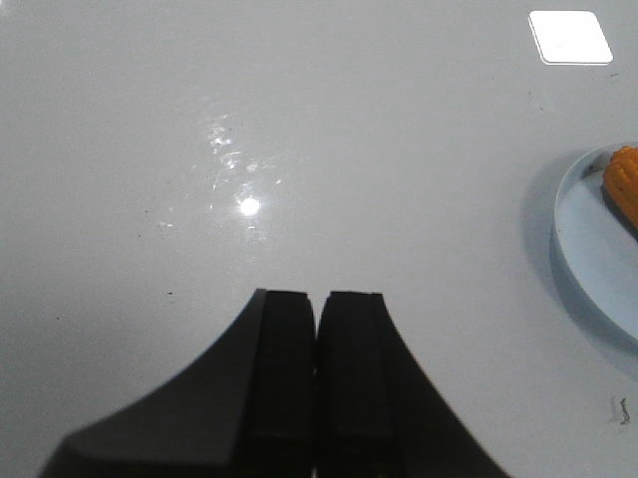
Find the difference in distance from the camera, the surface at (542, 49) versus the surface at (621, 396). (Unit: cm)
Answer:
15.8
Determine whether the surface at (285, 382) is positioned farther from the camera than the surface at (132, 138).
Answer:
no
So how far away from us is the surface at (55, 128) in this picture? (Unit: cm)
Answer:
40.9
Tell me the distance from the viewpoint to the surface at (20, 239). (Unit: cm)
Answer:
36.0
